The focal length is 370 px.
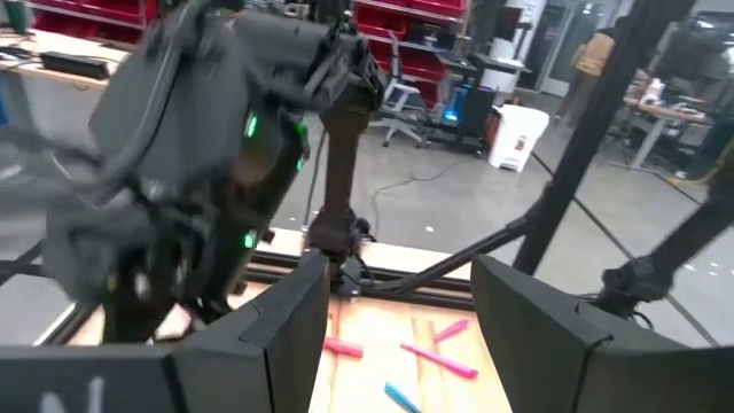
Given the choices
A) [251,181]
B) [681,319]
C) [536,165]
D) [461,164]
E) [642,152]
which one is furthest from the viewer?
[642,152]

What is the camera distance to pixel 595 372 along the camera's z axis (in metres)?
0.057

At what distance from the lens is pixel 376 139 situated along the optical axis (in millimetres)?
3969

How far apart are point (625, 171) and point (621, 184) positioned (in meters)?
0.626

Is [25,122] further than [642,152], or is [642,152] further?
[642,152]

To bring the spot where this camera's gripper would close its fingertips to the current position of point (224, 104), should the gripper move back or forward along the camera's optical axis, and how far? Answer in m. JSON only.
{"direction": "forward", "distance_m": 0.056}

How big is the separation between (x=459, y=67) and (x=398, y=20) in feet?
3.014

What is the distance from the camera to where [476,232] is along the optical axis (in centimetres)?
272.7

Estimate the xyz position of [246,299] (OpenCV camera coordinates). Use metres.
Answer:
(-0.224, 0.162, 0.669)

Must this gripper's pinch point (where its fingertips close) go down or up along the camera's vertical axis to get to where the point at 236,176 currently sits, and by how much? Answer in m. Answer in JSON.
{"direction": "up", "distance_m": 0.037}

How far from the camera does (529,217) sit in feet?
2.116

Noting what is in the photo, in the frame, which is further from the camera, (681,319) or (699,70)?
(699,70)

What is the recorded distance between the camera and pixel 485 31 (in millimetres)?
3784

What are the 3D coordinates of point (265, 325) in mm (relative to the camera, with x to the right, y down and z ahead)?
(-18, 20, 65)

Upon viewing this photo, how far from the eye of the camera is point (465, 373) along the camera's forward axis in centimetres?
61.4

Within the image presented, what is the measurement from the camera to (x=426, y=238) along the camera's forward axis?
2543 mm

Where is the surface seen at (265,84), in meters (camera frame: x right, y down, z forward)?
(-0.060, -0.072, 0.211)

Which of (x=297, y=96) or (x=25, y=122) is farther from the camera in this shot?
(x=25, y=122)

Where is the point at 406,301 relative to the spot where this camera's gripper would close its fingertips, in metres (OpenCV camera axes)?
(0.062, 0.162, 0.632)

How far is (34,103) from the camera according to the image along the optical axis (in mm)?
2179

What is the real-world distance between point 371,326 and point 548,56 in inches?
218.21

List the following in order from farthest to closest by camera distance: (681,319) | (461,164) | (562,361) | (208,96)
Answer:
(461,164) → (681,319) → (208,96) → (562,361)

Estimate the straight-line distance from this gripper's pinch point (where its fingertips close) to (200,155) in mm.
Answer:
113

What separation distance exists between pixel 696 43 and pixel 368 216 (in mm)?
4618

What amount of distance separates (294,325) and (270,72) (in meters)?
0.190

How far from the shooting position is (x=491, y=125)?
4002 millimetres

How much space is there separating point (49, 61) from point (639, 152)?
5.874 meters
